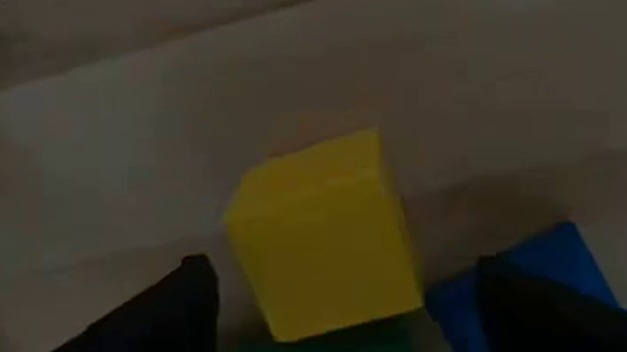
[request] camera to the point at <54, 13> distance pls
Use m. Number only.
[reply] 0.127
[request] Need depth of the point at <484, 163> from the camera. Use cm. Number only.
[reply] 13.0
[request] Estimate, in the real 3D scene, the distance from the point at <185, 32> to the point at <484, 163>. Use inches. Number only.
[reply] 2.9
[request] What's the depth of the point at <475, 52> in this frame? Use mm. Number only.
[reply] 121
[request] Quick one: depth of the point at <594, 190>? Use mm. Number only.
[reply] 129
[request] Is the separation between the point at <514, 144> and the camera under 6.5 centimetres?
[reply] no
